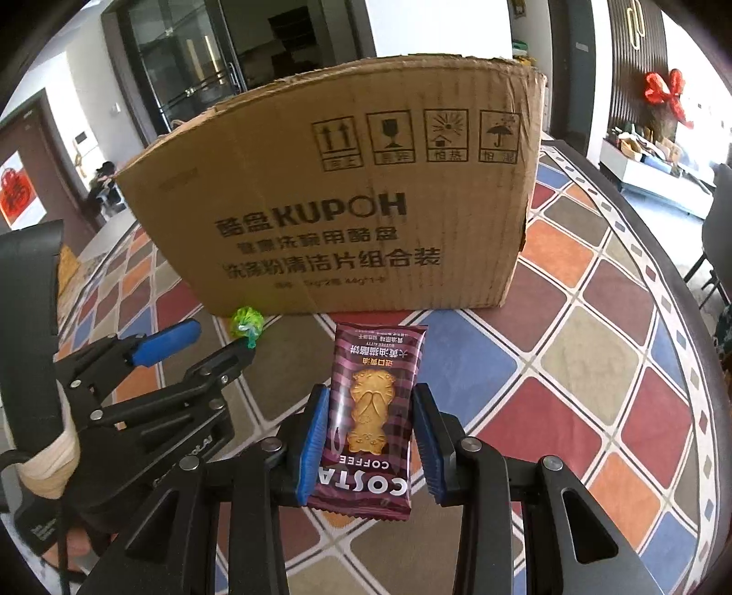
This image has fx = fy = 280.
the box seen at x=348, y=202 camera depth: 0.119 meters
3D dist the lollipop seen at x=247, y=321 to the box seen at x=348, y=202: 0.111 meters
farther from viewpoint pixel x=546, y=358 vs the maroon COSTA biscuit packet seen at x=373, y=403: Pixel x=546, y=358
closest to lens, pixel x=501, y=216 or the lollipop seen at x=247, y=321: Pixel x=501, y=216
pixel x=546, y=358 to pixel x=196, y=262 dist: 0.232 meters
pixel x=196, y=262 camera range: 0.158 meters
